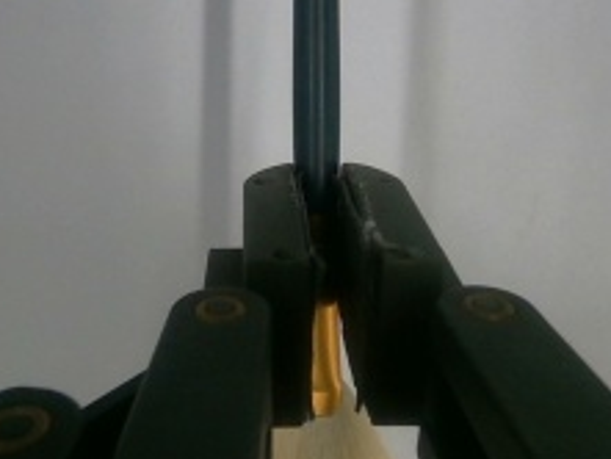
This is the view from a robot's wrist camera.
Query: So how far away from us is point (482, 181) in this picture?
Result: 17.6 cm
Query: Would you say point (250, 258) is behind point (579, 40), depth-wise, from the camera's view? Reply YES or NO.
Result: NO
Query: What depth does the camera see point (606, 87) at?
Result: 17.5 cm
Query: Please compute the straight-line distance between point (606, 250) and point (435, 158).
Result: 6.0 cm
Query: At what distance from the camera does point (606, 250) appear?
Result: 18.4 cm
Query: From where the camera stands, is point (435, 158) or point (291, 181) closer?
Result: Point (291, 181)
